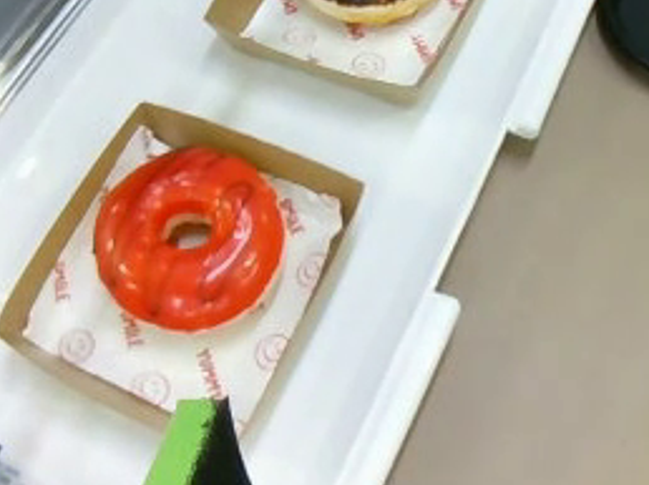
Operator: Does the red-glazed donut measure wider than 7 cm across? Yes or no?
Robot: Yes.
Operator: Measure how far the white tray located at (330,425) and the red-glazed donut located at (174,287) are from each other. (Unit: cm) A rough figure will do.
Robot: 9 cm.
